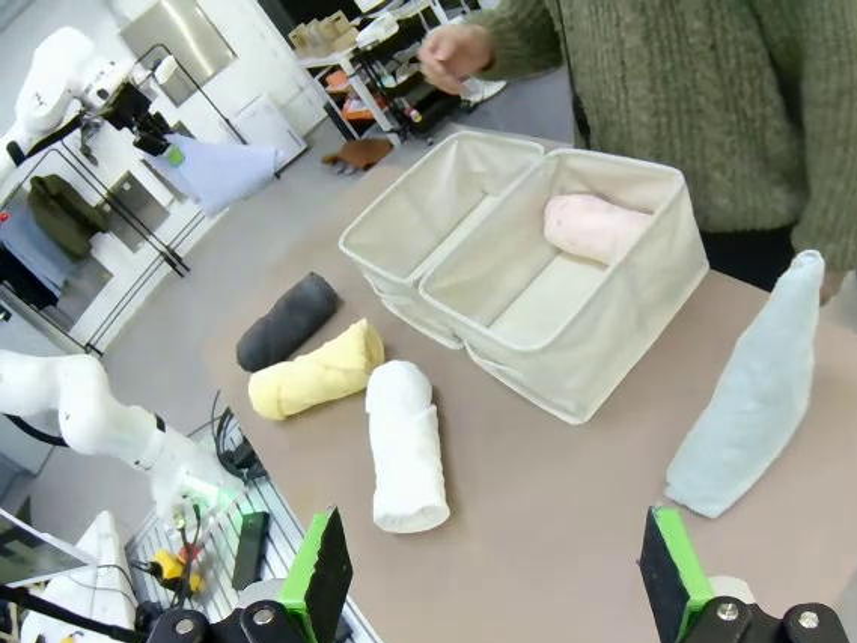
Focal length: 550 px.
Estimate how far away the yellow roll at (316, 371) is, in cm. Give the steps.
Real size ≈ 7.5 cm
Opposite edges: (307, 353), (330, 399)
Apparent size = √((330 - 307)² + (399 - 353)²) = 51 px
Distance = focal length · real size / apparent size = 550 · 7.5 / 51 = 80.9 cm
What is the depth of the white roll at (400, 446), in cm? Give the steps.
Real size ≈ 7.7 cm
Opposite edges: (372, 449), (438, 444)
Apparent size = √((438 - 372)² + (449 - 444)²) = 66 px
Distance = focal length · real size / apparent size = 550 · 7.7 / 66 = 64.2 cm
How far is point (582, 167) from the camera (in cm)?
67.7
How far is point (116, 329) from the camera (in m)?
3.863
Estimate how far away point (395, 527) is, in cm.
59.6
